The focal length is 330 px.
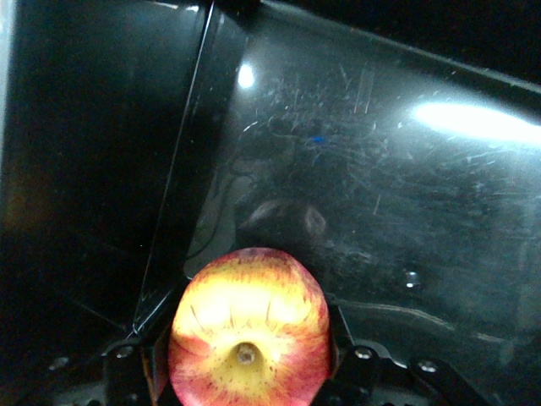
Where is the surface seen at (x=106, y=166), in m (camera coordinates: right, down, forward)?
(-0.069, -0.017, 0.134)

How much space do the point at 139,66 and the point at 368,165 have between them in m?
0.12

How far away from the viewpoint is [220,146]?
182mm

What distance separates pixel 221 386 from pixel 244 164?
0.359 ft

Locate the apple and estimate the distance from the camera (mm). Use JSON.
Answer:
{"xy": [247, 329], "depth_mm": 117}

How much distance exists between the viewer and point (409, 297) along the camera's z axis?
0.606 ft

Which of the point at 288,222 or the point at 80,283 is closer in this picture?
the point at 80,283

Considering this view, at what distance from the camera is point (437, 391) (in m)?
0.09

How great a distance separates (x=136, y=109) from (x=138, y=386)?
0.352 ft

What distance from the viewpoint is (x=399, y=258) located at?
180mm

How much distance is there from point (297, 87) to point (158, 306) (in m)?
0.16

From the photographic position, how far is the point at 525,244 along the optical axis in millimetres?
168

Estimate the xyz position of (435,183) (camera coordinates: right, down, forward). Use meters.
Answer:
(0.084, -0.012, 0.168)

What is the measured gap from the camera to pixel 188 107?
180 mm

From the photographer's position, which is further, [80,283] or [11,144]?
[80,283]

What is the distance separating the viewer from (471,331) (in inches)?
7.23

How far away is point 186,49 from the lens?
0.527ft

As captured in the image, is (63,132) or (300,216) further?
(300,216)
